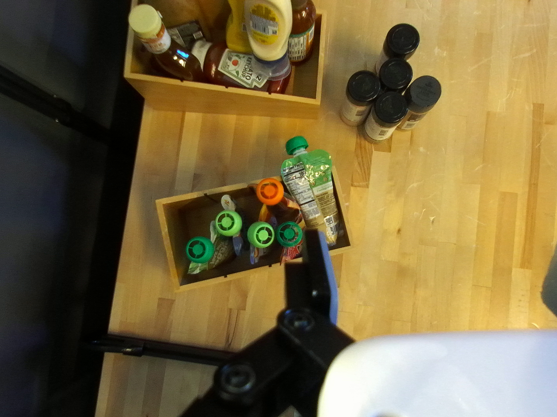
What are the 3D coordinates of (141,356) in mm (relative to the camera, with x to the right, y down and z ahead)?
(-215, 234, 627)

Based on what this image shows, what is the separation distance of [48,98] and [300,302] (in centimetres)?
71.4

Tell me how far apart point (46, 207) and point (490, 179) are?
745 millimetres

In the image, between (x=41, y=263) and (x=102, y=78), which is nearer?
(x=41, y=263)

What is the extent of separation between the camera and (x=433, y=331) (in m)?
0.611

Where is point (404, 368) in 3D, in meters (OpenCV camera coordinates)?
(0.023, 0.029, 0.074)

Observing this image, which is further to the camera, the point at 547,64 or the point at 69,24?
the point at 69,24

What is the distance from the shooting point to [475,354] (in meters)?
0.076

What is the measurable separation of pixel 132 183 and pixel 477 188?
54.9 cm

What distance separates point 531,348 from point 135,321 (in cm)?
63.9

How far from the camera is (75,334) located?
0.843 metres

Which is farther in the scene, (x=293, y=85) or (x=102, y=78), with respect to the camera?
(x=102, y=78)

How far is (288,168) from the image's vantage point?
57.5 cm

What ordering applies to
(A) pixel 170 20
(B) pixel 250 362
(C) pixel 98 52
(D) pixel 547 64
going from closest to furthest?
1. (B) pixel 250 362
2. (A) pixel 170 20
3. (D) pixel 547 64
4. (C) pixel 98 52

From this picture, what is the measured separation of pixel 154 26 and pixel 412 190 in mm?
432

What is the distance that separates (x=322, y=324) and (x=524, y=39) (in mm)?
739

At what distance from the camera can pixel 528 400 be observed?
67 millimetres

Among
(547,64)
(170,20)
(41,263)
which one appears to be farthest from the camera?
(41,263)

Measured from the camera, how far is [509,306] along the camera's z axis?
612 mm

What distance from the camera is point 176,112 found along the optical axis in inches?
26.43

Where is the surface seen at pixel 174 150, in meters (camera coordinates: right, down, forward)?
(-0.171, -0.095, 0.665)

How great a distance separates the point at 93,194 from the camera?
0.853 m

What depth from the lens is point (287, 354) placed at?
10.1 centimetres
